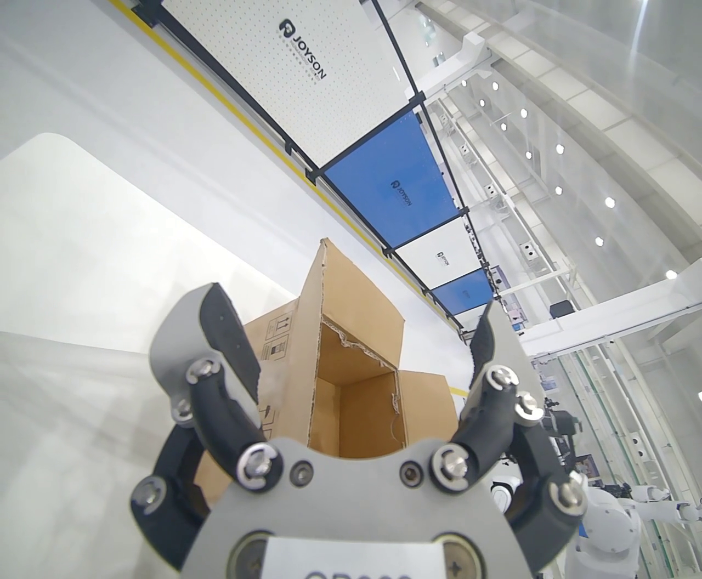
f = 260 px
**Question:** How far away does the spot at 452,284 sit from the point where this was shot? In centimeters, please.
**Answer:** Somewhere near 426.9 cm.

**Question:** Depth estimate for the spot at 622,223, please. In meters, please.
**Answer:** It's 6.090 m away.

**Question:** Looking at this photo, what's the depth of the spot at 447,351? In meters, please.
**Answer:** Maybe 4.303 m.

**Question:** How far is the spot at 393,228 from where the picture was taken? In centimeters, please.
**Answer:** Looks like 311.2 cm.

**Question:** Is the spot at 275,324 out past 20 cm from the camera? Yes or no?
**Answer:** Yes

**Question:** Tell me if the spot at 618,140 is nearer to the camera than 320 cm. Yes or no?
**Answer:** No

